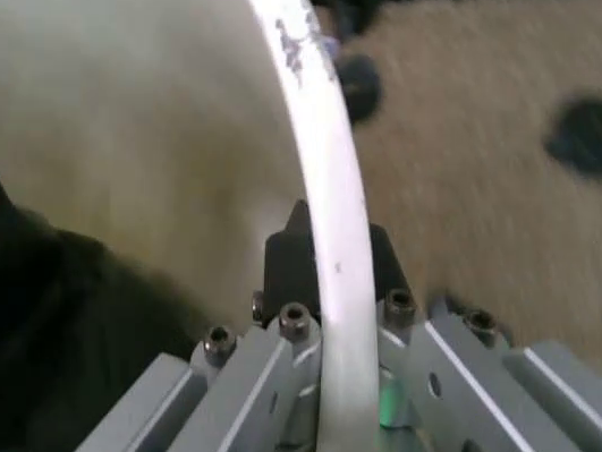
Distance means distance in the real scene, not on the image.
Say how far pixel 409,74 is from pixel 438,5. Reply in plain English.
I'd say 6.7 cm.
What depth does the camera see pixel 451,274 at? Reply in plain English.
Roughly 32.0 cm from the viewpoint.
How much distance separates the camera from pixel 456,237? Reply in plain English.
32.6 cm, roughly.
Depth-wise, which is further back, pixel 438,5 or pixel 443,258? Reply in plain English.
It's pixel 438,5.
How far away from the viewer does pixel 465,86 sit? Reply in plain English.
Looks like 35.7 cm.
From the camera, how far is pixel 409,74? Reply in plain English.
Roughly 37.1 cm from the viewpoint.
